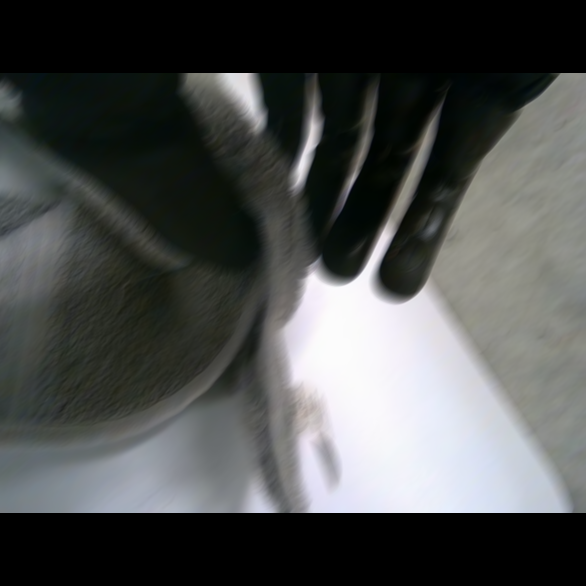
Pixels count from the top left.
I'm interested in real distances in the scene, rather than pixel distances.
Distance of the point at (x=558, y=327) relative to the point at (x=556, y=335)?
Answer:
1.3 cm.
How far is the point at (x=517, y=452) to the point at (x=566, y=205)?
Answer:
36.2 cm.
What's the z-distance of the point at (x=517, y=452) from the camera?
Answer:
52.2 cm.
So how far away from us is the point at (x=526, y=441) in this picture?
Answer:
56.8 cm.
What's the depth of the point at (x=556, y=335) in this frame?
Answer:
53.9 cm.
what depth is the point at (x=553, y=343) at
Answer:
54.3 cm.
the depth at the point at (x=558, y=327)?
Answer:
53.6 cm.
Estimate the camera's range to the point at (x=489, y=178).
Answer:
54.6 cm.
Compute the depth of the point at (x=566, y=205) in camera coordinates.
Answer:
50.3 cm.
